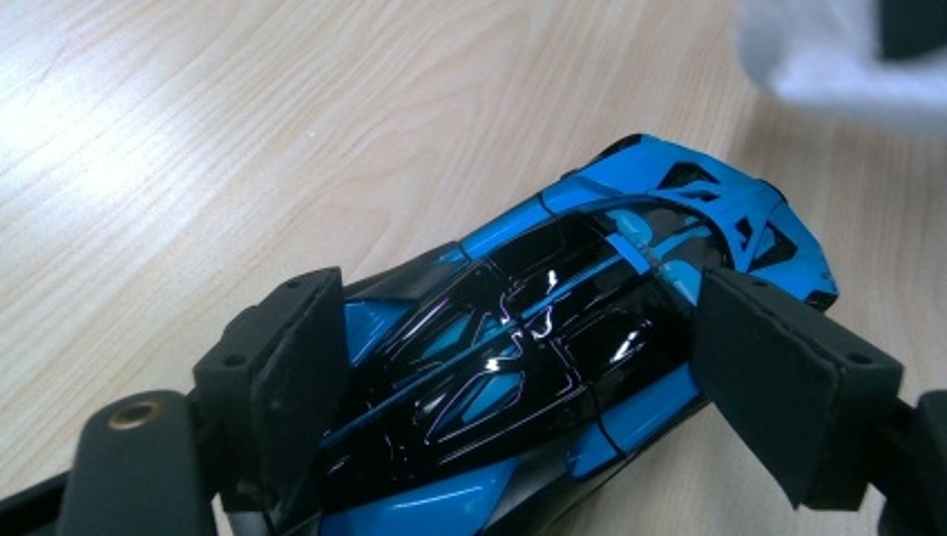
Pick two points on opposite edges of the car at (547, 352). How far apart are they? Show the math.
Real span: about 5.5 cm
Edges: (481, 228), (612, 474)
Span in pixels = sqrt((612 - 481)^2 + (474 - 228)^2) = 279 px
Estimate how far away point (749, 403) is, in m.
0.076
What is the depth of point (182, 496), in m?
0.048
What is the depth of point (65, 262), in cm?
15.1
